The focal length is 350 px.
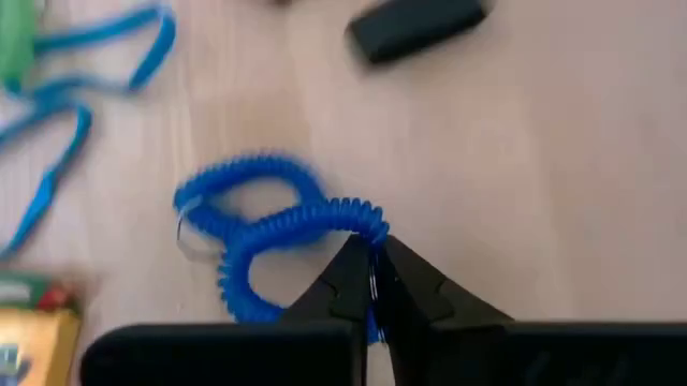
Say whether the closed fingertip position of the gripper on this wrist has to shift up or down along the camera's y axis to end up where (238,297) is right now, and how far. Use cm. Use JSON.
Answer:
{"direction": "down", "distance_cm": 2.2}

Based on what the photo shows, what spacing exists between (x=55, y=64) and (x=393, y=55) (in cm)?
14.5

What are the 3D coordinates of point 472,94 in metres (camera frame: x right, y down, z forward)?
(0.056, -0.041, 0.148)

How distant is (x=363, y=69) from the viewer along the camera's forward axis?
0.150m

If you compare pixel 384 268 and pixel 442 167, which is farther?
pixel 442 167

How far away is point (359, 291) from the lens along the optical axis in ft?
0.226

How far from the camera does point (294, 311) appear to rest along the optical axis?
6.1cm

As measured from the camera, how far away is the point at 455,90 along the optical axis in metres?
0.149

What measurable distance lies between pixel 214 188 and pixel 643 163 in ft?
0.590

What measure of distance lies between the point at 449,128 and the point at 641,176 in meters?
0.083

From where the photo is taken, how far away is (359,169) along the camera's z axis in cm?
14.5

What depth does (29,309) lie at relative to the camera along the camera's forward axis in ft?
0.438

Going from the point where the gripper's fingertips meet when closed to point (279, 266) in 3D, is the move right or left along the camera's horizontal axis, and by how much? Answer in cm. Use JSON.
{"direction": "left", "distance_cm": 3.6}

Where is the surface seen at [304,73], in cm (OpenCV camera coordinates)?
(-1.6, -5.0, 14.9)

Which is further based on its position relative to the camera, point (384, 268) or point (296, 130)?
point (296, 130)

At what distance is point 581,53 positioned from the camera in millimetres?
151

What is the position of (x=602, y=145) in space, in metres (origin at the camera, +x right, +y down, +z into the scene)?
(0.110, -0.019, 0.146)

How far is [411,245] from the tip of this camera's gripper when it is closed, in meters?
0.037

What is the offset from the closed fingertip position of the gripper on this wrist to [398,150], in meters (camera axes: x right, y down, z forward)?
(0.013, -0.035, 0.037)

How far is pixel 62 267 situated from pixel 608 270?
222 millimetres

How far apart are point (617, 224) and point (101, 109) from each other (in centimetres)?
22.2

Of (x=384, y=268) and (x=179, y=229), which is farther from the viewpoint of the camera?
(x=179, y=229)

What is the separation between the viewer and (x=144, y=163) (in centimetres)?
14.5

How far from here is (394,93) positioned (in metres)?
0.148

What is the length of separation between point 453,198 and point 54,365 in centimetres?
16.6
